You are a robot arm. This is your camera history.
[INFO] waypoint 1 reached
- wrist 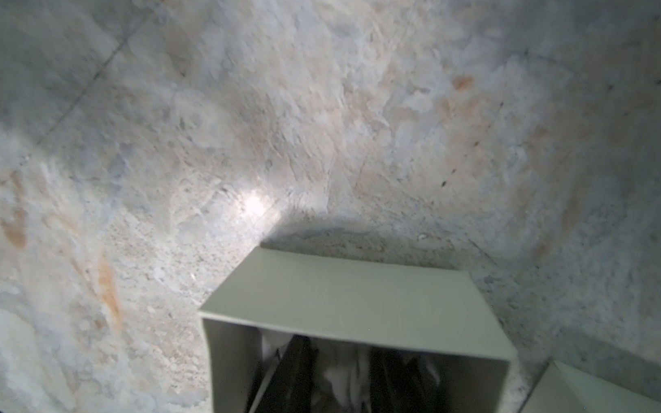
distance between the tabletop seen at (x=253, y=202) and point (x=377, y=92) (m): 0.052
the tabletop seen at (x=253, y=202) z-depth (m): 0.094
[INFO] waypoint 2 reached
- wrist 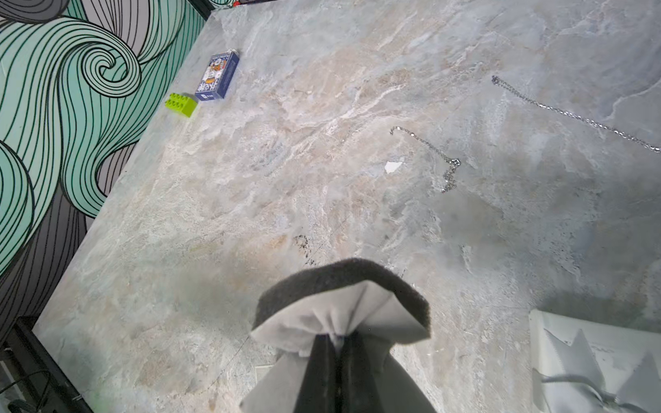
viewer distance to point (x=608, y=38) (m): 0.275
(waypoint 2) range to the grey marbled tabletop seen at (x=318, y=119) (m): 0.391
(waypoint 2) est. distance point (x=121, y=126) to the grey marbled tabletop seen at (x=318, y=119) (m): 0.496
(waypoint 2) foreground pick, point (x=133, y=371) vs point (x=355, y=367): point (x=355, y=367)
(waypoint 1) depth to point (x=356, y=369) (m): 0.092
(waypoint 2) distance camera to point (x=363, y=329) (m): 0.089
